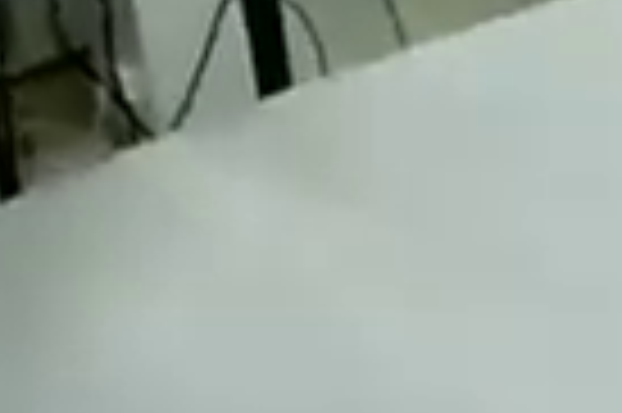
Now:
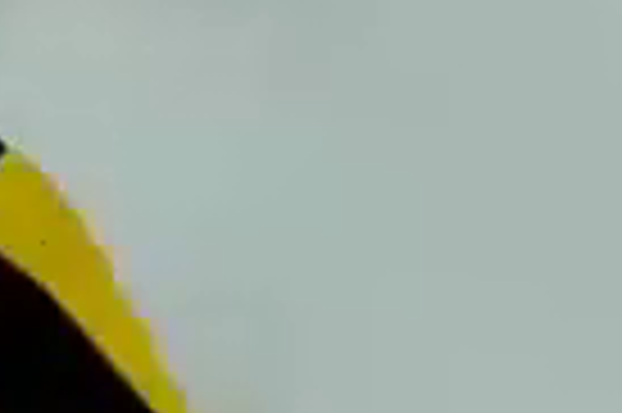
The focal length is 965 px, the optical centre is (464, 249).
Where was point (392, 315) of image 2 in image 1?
out of view
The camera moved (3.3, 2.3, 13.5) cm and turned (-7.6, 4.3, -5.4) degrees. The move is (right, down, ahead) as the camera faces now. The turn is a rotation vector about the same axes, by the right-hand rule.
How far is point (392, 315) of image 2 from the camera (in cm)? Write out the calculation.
Match in image 1: out of view, so can't triangulate
Depth by eye ~ 18.2 cm
